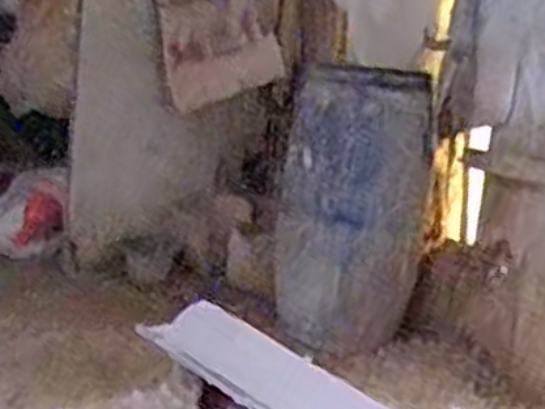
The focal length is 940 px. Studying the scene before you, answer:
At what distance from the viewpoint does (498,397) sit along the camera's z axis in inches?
109.47

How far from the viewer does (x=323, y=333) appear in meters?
2.962

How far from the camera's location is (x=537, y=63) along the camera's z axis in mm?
2869

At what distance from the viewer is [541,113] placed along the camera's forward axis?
286.8 cm

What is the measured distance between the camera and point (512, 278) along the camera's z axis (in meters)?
2.897

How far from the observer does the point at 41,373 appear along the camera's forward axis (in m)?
2.281

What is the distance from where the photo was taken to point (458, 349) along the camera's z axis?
2.901 metres

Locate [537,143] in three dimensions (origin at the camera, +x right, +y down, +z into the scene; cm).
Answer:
(77.2, -17.5, 288.7)

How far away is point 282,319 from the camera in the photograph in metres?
2.975

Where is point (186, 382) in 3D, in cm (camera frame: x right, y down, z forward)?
(-9.1, 18.7, 97.6)

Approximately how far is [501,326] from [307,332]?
0.576 meters

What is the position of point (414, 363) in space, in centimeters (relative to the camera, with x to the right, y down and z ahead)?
(43.2, 49.0, 291.4)

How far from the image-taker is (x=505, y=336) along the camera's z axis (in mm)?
2853
